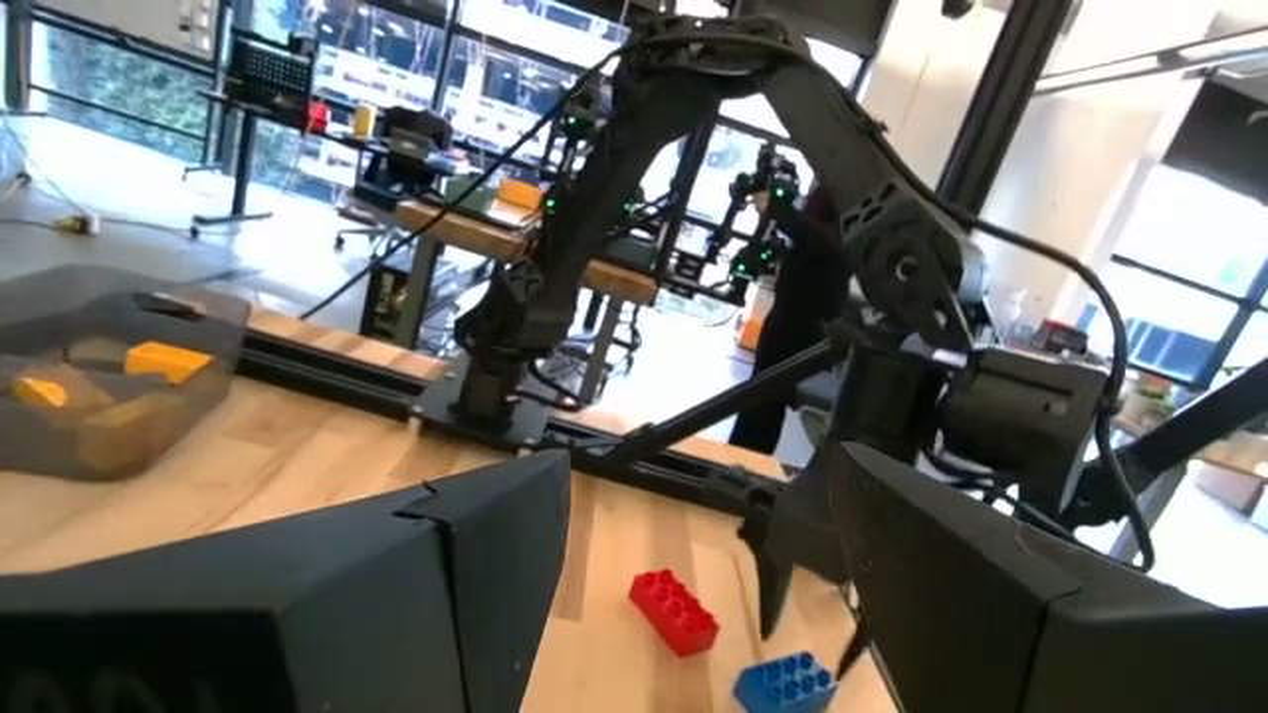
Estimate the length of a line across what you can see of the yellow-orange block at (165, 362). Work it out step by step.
True size ≈ 5.9 cm
Edges: (127, 353), (196, 370)
Size in pixels = √((196 − 127)² + (370 − 353)²) = 71 px
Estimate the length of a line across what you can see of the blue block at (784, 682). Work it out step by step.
True size ≈ 6.0 cm
Edges: (738, 682), (835, 682)
Size in pixels = 835 − 738 = 97 px
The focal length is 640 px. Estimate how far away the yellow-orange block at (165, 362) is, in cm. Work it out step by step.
Depth = focal length × true size ÷ size in pixels = 640 × 5.9 ÷ 71 = 53.2 cm
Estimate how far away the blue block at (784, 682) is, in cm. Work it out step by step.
Depth = focal length × true size ÷ size in pixels = 640 × 6.0 ÷ 97 = 39.6 cm
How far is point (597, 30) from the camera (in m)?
3.94
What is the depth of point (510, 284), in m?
0.58
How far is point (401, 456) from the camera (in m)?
0.56
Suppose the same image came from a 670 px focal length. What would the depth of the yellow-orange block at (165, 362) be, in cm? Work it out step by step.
Depth = focal length × true size ÷ size in pixels = 670 × 5.9 ÷ 71 = 55.7 cm
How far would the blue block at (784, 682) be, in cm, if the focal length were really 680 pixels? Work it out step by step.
Depth = focal length × true size ÷ size in pixels = 680 × 6.0 ÷ 97 = 42.1 cm
